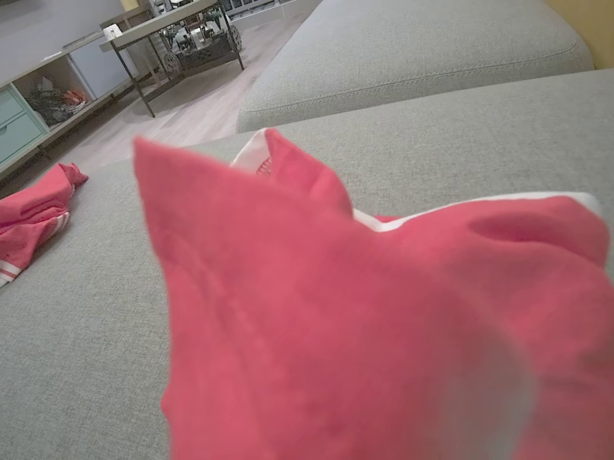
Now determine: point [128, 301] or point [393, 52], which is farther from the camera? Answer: Of point [128, 301] and point [393, 52], the one farther from the camera is point [393, 52].
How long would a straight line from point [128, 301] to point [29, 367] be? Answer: A string stretched from point [128, 301] to point [29, 367] would measure 79 mm.
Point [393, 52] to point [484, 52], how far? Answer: From point [393, 52] to point [484, 52] it is 123 mm.
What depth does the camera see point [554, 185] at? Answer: The scene depth at point [554, 185] is 187 mm.
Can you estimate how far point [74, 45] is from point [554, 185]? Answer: Measured point to point, point [554, 185] and point [74, 45] are 2587 mm apart.
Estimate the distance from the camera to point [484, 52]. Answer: The distance from the camera to point [484, 52] is 441 mm.
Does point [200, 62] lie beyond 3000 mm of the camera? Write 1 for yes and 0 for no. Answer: 0
